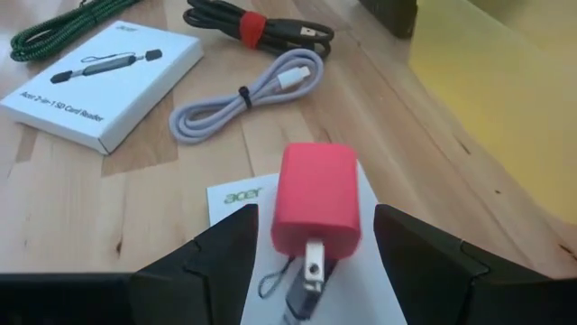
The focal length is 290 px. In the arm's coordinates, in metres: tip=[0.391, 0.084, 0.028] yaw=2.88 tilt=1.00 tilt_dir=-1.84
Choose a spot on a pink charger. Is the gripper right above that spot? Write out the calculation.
Pink charger: at (315, 231)
Spot straight below the gripper: (317, 213)
Offset right in the image ≈ -0.001 m
Offset up in the image ≈ -0.007 m
Image right, in the arm's axes = (cos(yaw), sin(yaw)) = (cos(2.88), sin(2.88)) = (-0.966, 0.259)
Image up, in the arm's axes = (-sin(yaw), cos(yaw)) = (-0.259, -0.966)
Move = offset right × image right + offset up × image up = -0.001 × (-0.966, 0.259) + (-0.007) × (-0.259, -0.966) = (0.003, 0.007) m
New position = tip + move = (0.391, 0.084) + (0.003, 0.007) = (0.394, 0.091) m
Distance to move = √(0.003² + 0.007²) = 0.008 m
Lined up (within 0.02 m)? 0.008 < 0.02, so yes
